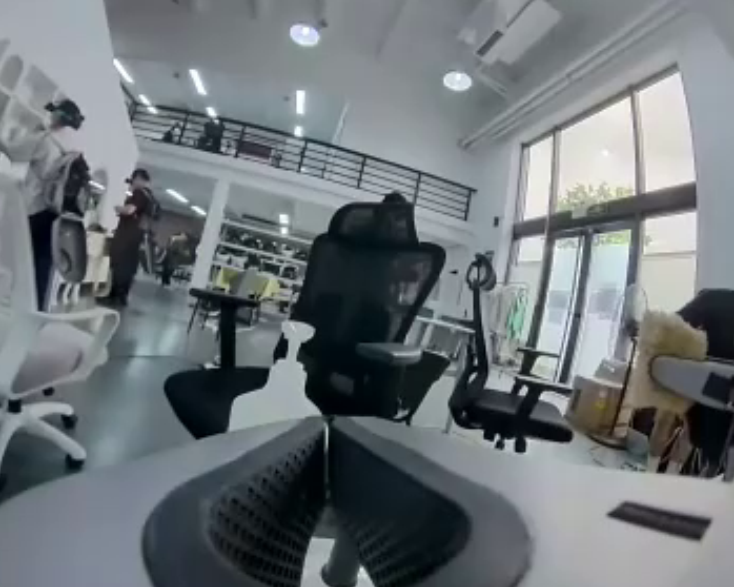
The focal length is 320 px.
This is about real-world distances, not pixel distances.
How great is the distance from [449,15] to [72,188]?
5.226 meters

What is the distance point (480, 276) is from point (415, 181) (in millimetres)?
4864

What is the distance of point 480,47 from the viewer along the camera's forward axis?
144.59 inches

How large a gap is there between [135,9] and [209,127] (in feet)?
8.407

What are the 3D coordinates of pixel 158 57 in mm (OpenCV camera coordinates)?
(-3504, -4042, 3848)

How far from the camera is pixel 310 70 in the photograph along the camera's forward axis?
4621 millimetres

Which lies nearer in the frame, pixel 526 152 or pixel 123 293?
pixel 123 293

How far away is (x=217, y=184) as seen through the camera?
15.815ft

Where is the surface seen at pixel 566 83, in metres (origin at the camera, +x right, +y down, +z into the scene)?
(2.944, -2.869, 3.632)

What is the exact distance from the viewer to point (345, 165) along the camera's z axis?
18.191 ft

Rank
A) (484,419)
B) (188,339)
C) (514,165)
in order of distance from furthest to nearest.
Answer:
(514,165), (188,339), (484,419)

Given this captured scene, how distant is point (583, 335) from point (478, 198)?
132.69 inches

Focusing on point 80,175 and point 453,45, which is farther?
point 453,45

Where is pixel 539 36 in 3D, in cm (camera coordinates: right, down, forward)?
(262.7, -357.5, 350.4)

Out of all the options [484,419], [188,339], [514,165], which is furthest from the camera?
[514,165]

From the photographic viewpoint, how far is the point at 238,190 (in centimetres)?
507.3

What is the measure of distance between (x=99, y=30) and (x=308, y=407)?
386.9 centimetres

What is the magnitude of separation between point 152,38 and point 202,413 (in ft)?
20.805

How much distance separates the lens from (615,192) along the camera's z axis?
362.9cm

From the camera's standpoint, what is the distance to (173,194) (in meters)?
4.888

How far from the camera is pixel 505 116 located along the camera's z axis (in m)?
4.849

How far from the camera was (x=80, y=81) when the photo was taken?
1.797m

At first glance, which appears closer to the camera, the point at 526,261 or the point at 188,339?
the point at 188,339
